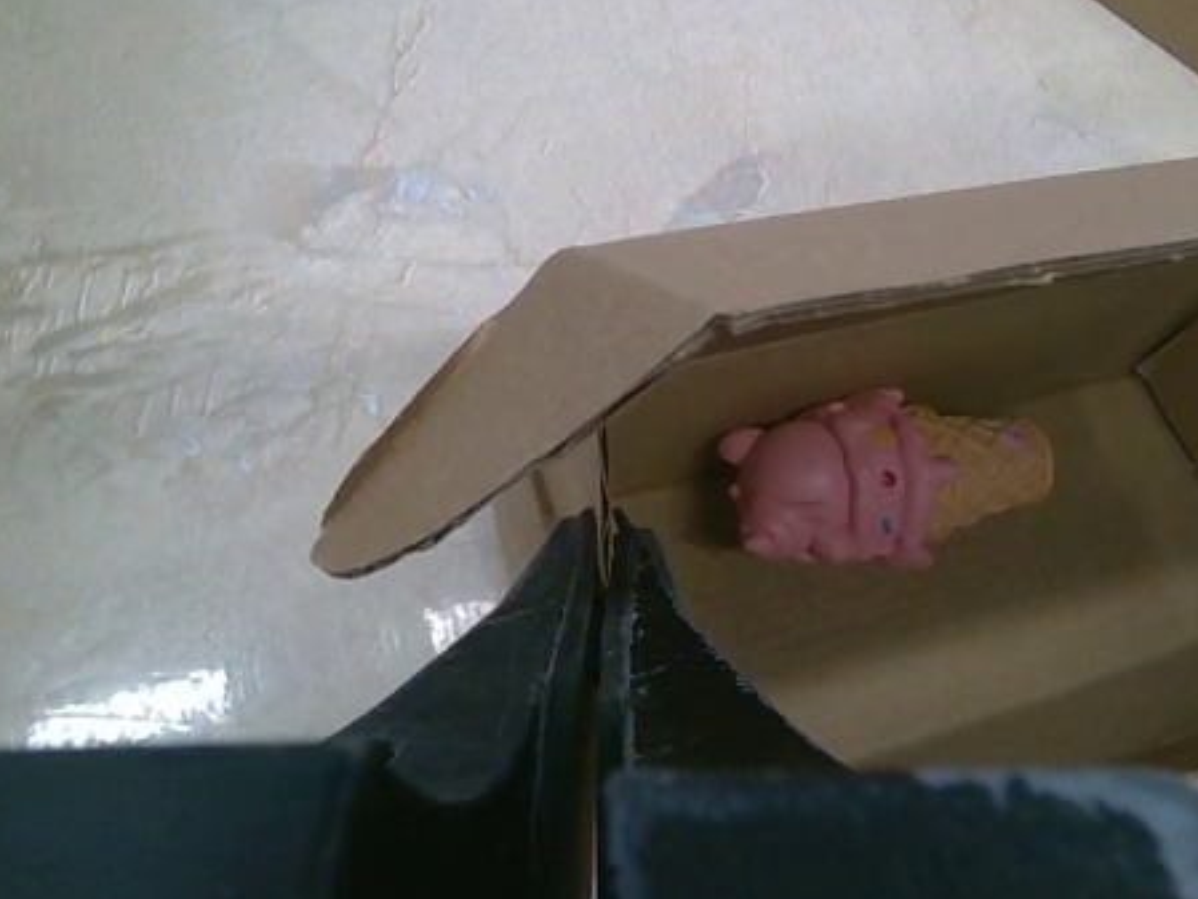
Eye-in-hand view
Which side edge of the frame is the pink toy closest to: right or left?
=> right
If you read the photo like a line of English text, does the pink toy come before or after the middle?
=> after
